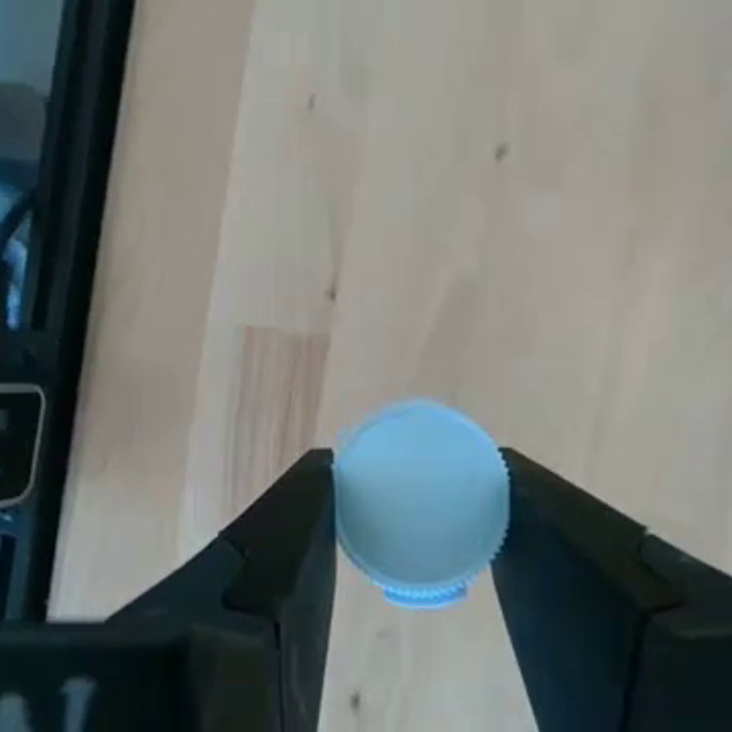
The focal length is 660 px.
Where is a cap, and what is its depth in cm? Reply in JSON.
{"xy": [421, 590], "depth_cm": 9.2}
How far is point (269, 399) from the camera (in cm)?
24.1
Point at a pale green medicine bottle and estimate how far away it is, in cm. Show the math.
Location: (421, 507)
Edges: (420, 401), (420, 608)
Size in the image = 608 − 401 = 207 px
Real size ≈ 3.0 cm
Distance = focal length × real size ÷ size in the image = 660 × 3.0 ÷ 207 = 9.6 cm
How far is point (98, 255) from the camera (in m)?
0.26
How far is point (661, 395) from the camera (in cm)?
21.6
